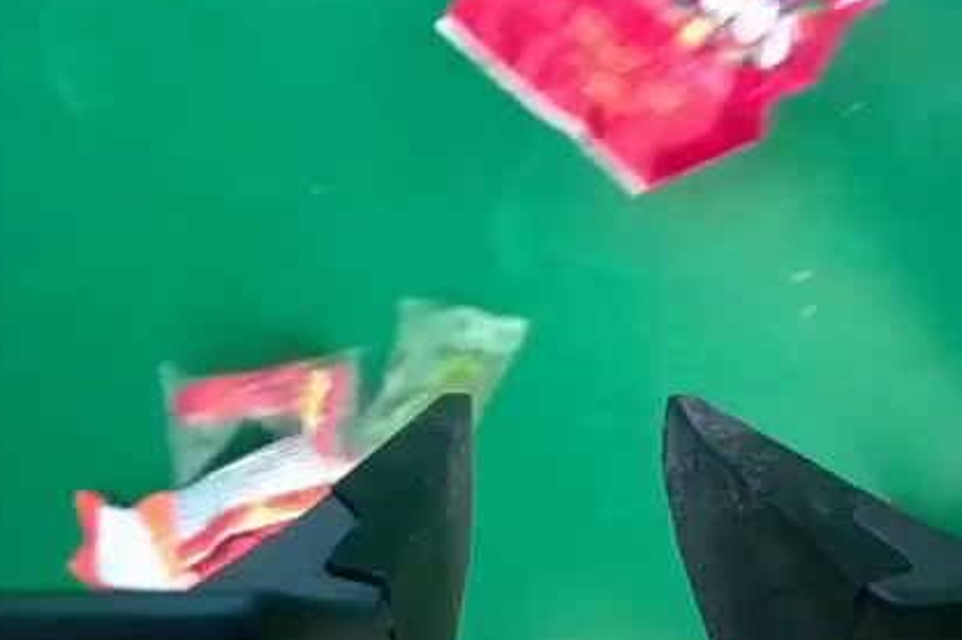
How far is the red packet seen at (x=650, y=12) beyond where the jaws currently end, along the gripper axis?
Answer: 9.2 centimetres
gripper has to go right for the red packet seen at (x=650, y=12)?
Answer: yes
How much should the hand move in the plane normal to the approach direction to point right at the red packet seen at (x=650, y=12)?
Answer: right: 2.0 centimetres / up: 5.9 centimetres
